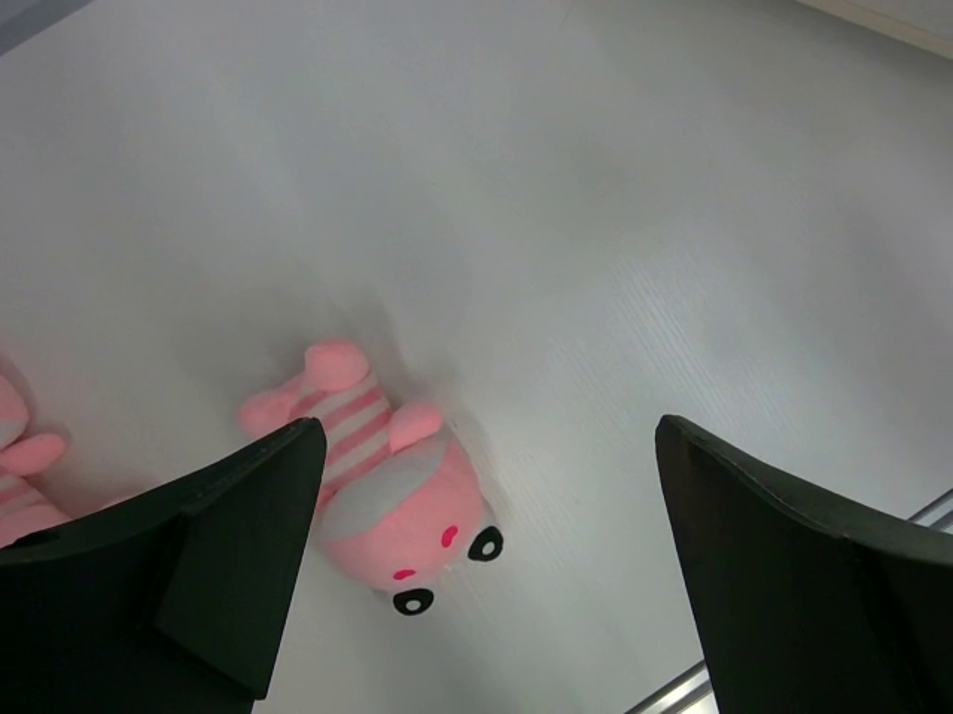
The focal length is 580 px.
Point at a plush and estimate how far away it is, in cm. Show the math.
Pixel: (402, 506)
Edges: (304, 361), (441, 572)
Size in the image = sqrt((441 - 304)^2 + (572 - 361)^2) = 252 px
Real size: about 17.2 cm
Depth = focal length * real size / size in the image = 580 * 17.2 / 252 = 39.6 cm
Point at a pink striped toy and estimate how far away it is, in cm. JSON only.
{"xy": [27, 512], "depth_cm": 38.9}
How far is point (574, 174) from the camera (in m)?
0.462
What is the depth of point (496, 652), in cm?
46.2
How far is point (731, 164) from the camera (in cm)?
46.8
